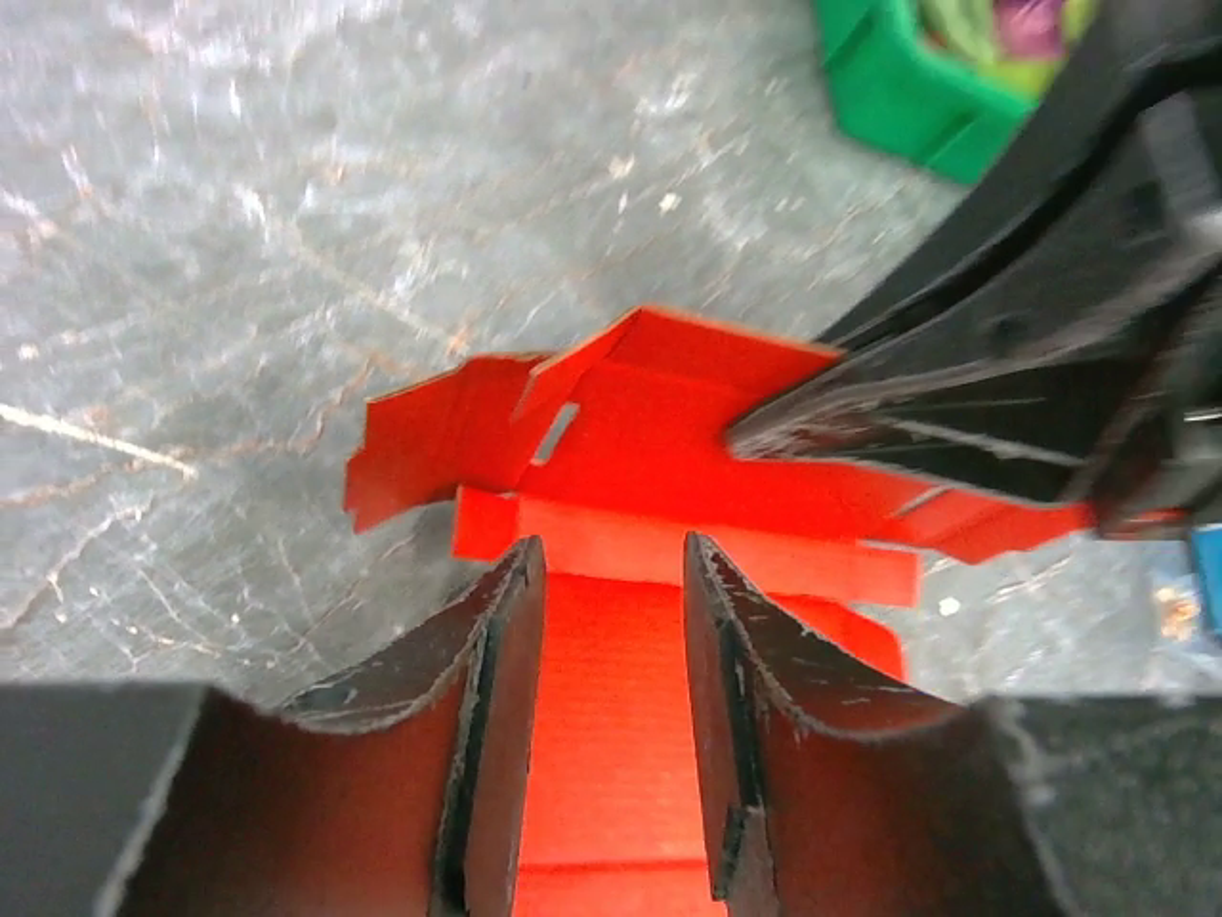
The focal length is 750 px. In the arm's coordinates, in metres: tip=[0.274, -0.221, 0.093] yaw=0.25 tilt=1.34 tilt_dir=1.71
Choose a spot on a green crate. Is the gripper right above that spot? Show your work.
Green crate: at (913, 104)
Spot straight below the gripper: (495, 641)
Error right in the image ≈ 0.179 m
Error up in the image ≈ 0.266 m
Image right, in the arm's axes = (cos(yaw), sin(yaw)) = (cos(0.25), sin(0.25)) = (0.969, 0.247)
Image up, in the arm's axes = (-sin(yaw), cos(yaw)) = (-0.247, 0.969)
Move = error right · image right + error up · image up = 0.179 · (0.969, 0.247) + 0.266 · (-0.247, 0.969) = (0.108, 0.302) m
New position = tip + move = (0.274, -0.221) + (0.108, 0.302) = (0.382, 0.081) m
Distance to move = √(0.108² + 0.302²) = 0.321 m
Lined up (within 0.02 m)? 0.321 ≥ 0.02, so no
